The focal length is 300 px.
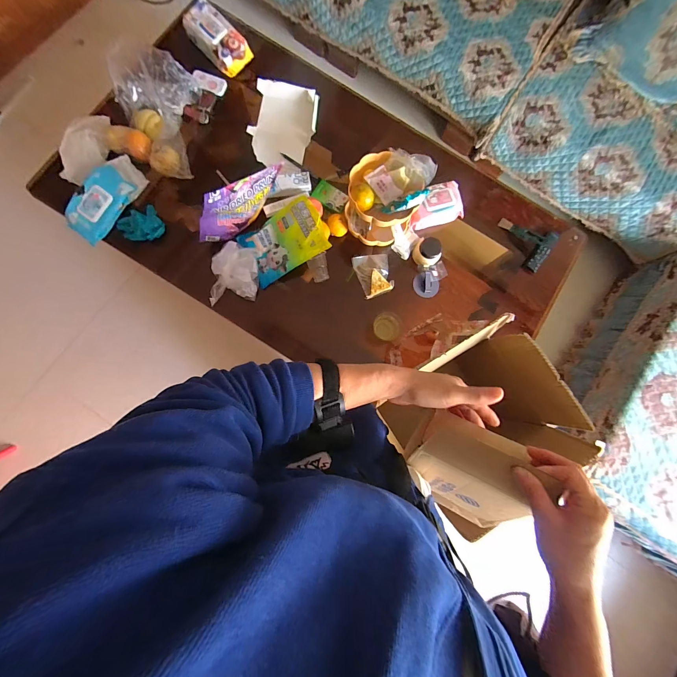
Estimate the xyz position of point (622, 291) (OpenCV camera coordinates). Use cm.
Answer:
(137.0, -22.5, 146.4)

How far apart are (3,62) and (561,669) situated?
8.870 ft

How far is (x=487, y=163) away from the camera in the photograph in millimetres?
1525

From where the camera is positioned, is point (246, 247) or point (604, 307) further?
point (604, 307)

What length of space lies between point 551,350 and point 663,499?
74.2 cm

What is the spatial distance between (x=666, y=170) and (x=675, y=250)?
0.335 m

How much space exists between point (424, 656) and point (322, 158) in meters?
1.204

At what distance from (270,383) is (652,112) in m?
1.897

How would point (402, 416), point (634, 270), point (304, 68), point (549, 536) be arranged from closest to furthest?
1. point (549, 536)
2. point (402, 416)
3. point (304, 68)
4. point (634, 270)

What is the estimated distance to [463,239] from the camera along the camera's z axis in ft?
4.357

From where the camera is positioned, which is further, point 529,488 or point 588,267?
point 588,267

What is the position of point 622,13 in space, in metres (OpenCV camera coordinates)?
(1.112, -1.276, 1.189)

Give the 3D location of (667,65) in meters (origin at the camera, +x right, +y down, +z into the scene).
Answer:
(1.278, -1.061, 1.177)

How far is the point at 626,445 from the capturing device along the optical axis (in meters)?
1.081

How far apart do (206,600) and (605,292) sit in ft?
6.674

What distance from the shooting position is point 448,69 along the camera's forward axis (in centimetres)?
126.9

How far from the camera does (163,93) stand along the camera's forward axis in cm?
93.4

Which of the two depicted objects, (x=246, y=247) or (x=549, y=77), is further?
(x=549, y=77)

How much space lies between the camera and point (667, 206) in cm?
121.5

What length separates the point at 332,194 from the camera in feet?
3.314

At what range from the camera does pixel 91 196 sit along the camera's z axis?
93.0 cm

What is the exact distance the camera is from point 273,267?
962mm

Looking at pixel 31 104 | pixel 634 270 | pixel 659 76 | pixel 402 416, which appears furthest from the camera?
pixel 31 104
